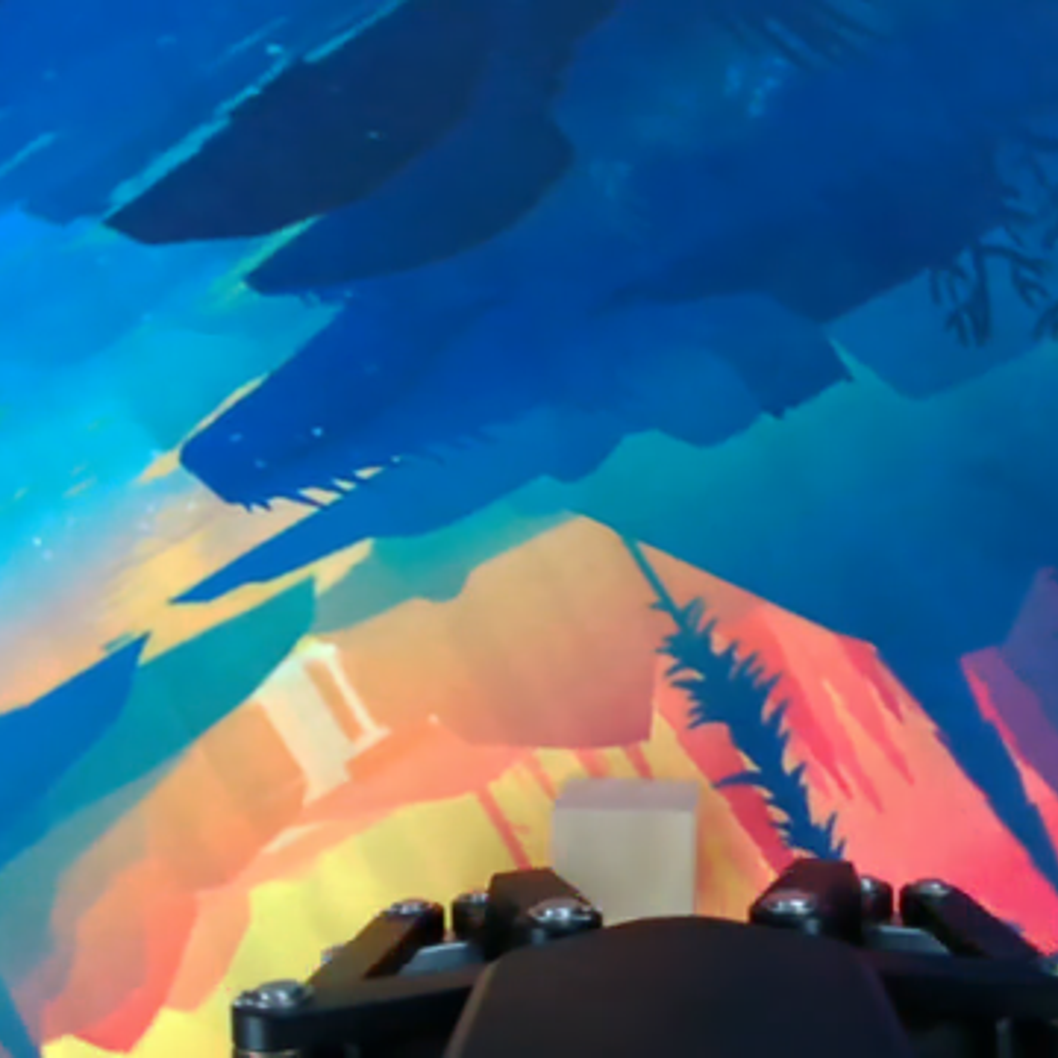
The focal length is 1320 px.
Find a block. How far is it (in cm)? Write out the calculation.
Pixel: (624, 833)
Edges: (551, 850), (697, 850)
Size in the image = 697 - 551 = 146 px
Real size ≈ 3.0 cm
Distance from the camera = focal length · real size / size in the image = 1320 · 3.0 / 146 = 27.1 cm
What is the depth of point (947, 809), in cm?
29.3
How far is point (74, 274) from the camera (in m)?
0.29
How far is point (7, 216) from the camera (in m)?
0.29
